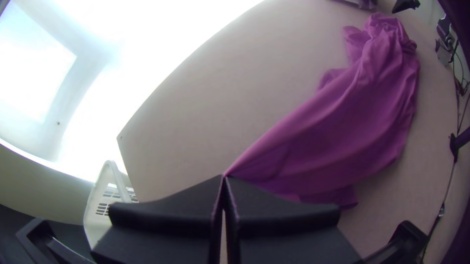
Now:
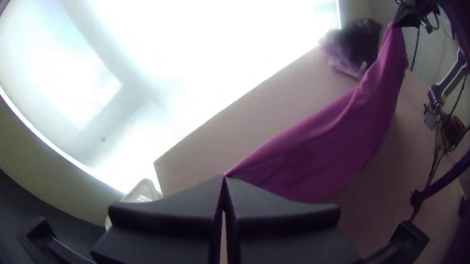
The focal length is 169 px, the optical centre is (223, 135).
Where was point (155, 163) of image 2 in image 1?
[118, 137]
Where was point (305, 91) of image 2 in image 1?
[298, 17]
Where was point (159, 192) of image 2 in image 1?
[125, 174]
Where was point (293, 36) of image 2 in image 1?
out of view
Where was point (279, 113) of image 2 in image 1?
[270, 41]
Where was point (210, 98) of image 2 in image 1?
[178, 47]
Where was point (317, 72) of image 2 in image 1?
[307, 1]
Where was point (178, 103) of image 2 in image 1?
[137, 59]
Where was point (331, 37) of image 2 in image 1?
out of view
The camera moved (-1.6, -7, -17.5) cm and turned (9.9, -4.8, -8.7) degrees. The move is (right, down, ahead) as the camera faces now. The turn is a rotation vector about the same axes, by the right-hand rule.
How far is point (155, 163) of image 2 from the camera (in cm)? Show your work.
Same point in image 1: (118, 137)
Lens distortion: too large to triangulate
Depth by eye ≈ 66.3 cm
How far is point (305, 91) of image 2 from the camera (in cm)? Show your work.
Same point in image 1: (298, 17)
Lens distortion: too large to triangulate
Depth by eye ≈ 56.9 cm
